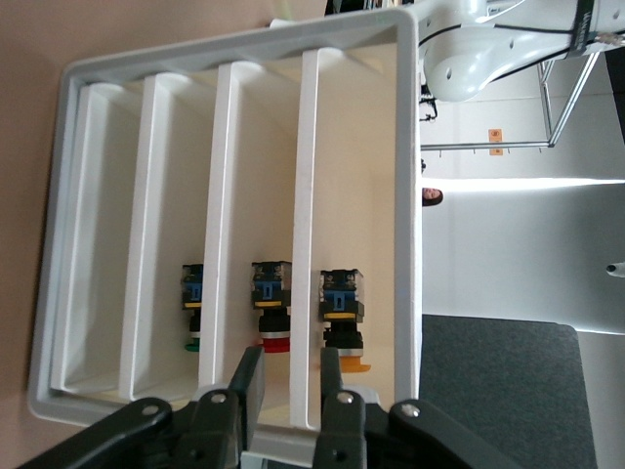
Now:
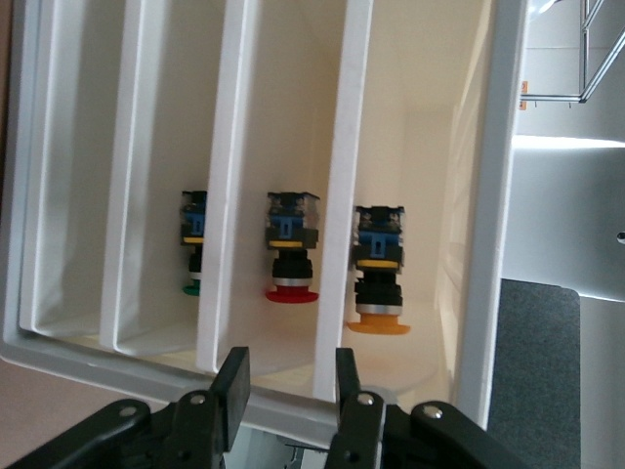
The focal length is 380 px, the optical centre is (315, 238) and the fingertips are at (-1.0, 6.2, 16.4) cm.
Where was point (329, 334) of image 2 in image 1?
[299, 375]
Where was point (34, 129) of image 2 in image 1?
[67, 224]
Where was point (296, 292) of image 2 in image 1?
[279, 343]
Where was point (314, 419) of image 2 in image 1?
[291, 442]
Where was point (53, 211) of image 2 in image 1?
[79, 289]
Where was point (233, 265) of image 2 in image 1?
[226, 323]
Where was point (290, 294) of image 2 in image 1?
[274, 345]
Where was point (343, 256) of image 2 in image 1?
[306, 312]
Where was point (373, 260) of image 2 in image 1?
[335, 313]
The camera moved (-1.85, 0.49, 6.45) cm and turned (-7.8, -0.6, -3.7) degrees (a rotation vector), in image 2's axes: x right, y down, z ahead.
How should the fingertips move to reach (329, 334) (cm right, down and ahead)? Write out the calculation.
In image 1: (299, 375)
Lens distortion: small
With the camera's turn undone = (299, 375) rotated by (7.8, 0.6, 3.7) degrees = (297, 318)
Shift in x = 297 - 329 = -32 px
Pixels from centre = 297 - 315 = -18 px
Depth = (focal length · move right - pixels from centre · move ahead) / shift = (380 · (-1.85) - (-18) · 6.45) / (-32) = (-703 - (-116.1)) / (-32) = -586.9 / (-32) = 18.3 cm
Right of the camera = (x - centre x) · depth / focal length = (329 - 315) · 18.3 / 380 = 0.7 cm
Down from the camera = (y - centre y) · depth / focal length = (334 - 238) · 18.3 / 380 = 4.6 cm
Offset = (right, down, depth) - fingertips = (0.7, 4.6, 18.3) - (-1.0, 6.2, 16.4) = (1.7, -1.6, 1.9) cm
Between the fingers? no
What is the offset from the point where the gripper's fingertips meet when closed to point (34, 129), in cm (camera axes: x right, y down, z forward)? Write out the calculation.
In image 1: (67, 224)
Lens distortion: small
With the camera's turn undone = (67, 224) rotated by (7.8, 0.6, 3.7) degrees = (72, 156)
Shift in x = 72 - 34 = 38 px
Pixels from centre = 72 - 315 = -243 px
Depth = (focal length · move right - pixels from centre · move ahead) / shift = (380 · (-1.85) - (-243) · 6.45) / 38 = (-703 - (-1567.35)) / 38 = 864.35 / 38 = 22.7 cm
Right of the camera ≈ -17.0 cm
Down from the camera ≈ -6.6 cm
Offset = (right, down, depth) - fingertips = (-17.0, -6.6, 22.7) - (-1.0, 6.2, 16.4) = (-16.0, -12.8, 6.3) cm
Between the fingers? no
